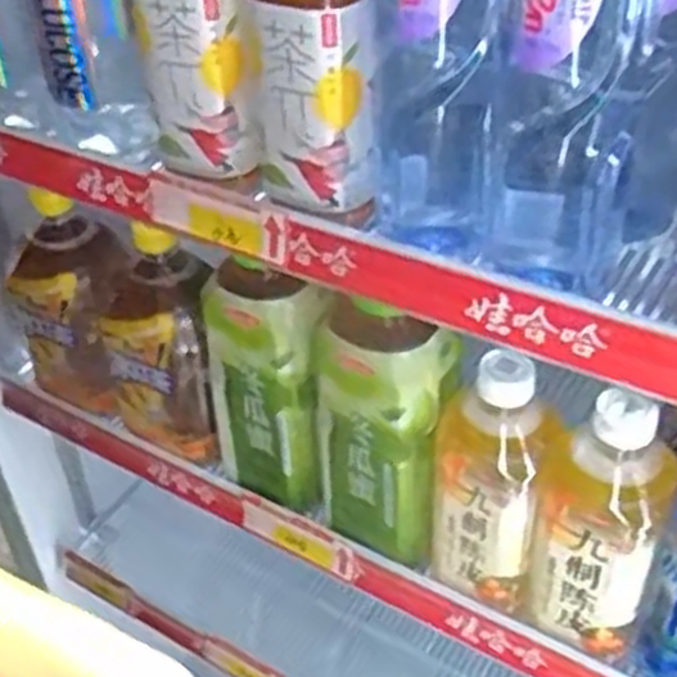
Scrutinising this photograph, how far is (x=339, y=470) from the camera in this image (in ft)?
2.117

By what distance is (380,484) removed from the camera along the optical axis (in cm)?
63.4

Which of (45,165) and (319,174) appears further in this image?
(45,165)

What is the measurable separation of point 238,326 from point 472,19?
0.239m

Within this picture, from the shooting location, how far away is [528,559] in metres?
0.608

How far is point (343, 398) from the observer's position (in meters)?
0.606

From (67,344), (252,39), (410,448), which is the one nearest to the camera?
(252,39)

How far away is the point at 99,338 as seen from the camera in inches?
27.89

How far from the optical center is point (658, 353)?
442 millimetres

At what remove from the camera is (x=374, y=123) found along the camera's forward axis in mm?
511

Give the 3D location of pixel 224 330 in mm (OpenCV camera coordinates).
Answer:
(-74, -5, 631)

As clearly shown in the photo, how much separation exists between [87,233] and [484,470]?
1.179 ft

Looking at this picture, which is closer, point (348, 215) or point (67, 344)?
point (348, 215)

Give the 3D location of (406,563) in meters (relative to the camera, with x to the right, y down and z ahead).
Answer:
(0.044, 0.150, 0.667)

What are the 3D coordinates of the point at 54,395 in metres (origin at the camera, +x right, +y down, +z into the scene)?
(-0.234, 0.047, 0.794)

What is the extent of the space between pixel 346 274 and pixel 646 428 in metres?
0.172

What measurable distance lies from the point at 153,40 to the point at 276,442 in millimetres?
279

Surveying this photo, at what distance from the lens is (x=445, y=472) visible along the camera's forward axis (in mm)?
587

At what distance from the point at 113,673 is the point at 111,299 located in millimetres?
407

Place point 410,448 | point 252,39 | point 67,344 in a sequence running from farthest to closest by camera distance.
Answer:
point 67,344 → point 410,448 → point 252,39

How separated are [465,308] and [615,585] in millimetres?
191

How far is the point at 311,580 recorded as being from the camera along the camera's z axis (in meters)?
0.994

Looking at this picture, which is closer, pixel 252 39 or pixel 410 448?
pixel 252 39
